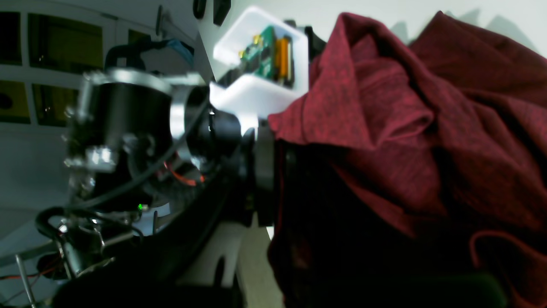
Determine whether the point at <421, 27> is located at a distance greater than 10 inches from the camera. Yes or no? No
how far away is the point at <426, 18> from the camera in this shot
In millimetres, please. ~188 millimetres
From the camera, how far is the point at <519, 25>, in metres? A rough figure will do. ~0.14 metres
